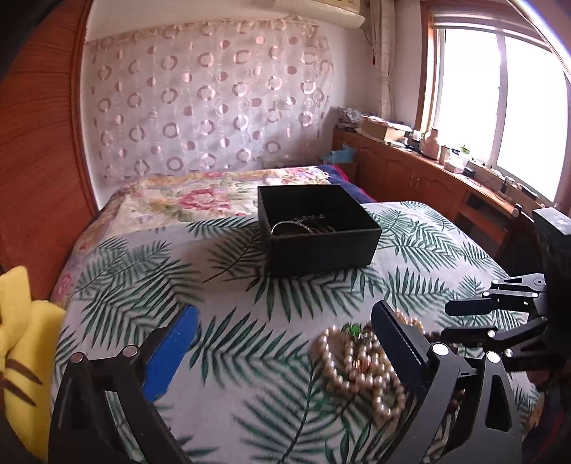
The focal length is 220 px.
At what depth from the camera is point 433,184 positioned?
115.4 centimetres

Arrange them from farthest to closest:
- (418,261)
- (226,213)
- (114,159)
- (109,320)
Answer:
(114,159)
(226,213)
(418,261)
(109,320)

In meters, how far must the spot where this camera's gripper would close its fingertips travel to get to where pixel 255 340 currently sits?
0.074

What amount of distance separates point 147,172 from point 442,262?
216.2cm

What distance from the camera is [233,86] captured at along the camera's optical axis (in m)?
1.508

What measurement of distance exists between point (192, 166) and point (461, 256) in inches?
80.48

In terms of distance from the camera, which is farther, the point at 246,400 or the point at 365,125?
the point at 365,125

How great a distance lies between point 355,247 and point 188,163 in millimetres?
1960

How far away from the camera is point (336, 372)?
0.496 ft

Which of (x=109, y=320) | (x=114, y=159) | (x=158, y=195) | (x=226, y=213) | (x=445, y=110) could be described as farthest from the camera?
(x=114, y=159)

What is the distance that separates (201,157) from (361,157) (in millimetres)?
1444

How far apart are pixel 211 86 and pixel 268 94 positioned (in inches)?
20.44

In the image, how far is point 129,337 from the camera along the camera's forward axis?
158 millimetres

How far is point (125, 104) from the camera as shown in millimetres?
1214

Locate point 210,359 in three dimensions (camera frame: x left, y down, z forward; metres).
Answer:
(0.063, 0.098, 0.158)

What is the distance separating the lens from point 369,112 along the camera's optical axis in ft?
6.123

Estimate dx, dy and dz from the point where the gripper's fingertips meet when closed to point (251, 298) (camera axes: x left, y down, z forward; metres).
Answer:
(0.034, 0.021, 0.086)

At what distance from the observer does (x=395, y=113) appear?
1.677 m

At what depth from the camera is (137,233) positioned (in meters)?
0.291

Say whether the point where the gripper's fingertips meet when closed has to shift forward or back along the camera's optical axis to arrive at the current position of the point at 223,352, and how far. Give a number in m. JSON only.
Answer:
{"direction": "forward", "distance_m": 0.035}

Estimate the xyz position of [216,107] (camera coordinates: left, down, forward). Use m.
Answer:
(0.595, -1.174, 1.575)

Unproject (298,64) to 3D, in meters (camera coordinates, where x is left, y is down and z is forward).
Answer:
(-0.124, -1.638, 1.519)

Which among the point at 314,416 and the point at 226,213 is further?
the point at 226,213

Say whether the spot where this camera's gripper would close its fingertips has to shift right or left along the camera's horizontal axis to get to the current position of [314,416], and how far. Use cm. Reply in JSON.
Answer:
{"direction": "right", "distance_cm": 2.2}

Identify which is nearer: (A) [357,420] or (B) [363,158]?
(A) [357,420]

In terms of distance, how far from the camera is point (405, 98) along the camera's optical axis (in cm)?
149.3

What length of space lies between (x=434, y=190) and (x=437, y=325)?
1.330 metres
